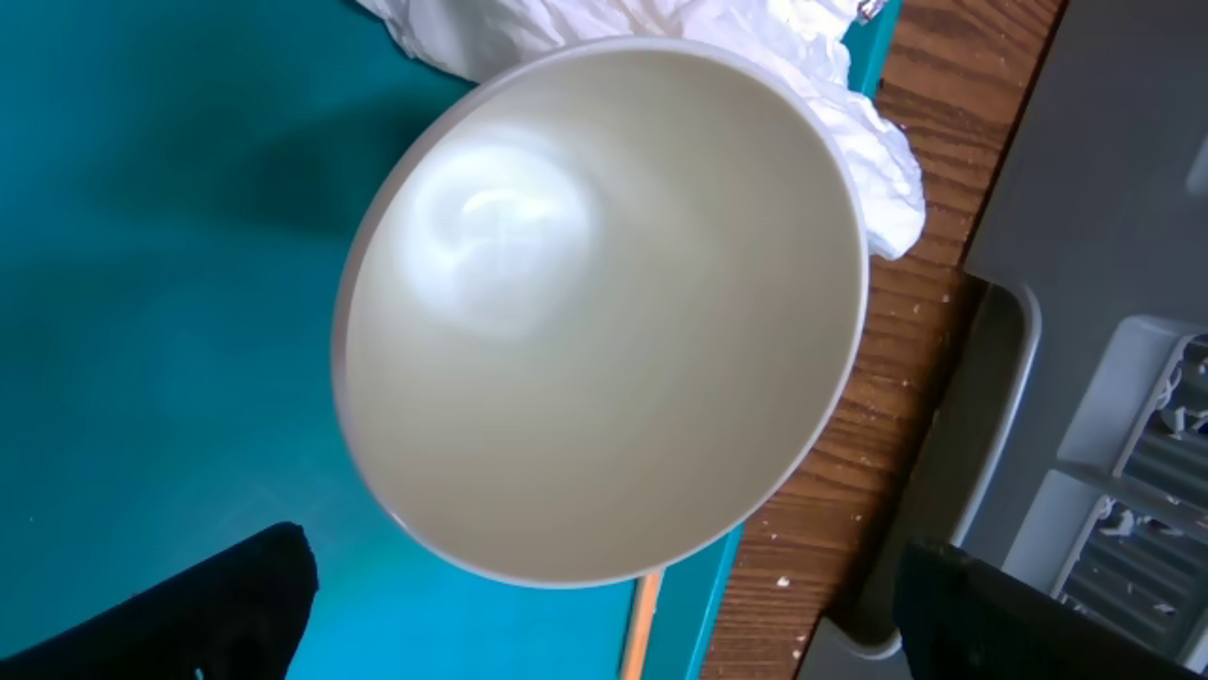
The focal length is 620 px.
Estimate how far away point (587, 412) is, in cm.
12.0
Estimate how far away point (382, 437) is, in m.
0.079
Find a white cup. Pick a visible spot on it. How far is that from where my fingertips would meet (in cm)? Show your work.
Where the fingertips would meet: at (600, 558), depth ≈ 9.5 cm
White cup: at (604, 323), depth ≈ 13.2 cm
Forward = object depth - fingertip depth = 13.2 - 9.5 = 3.7 cm
Right of the fingertips ≈ 0.1 cm
Down from the fingertips ≈ -3.7 cm
Straight-line distance = √(forward² + right² + down²) = √(3.7² + 0.1² + (-3.7)²) = 5.2 cm
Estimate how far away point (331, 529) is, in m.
0.164
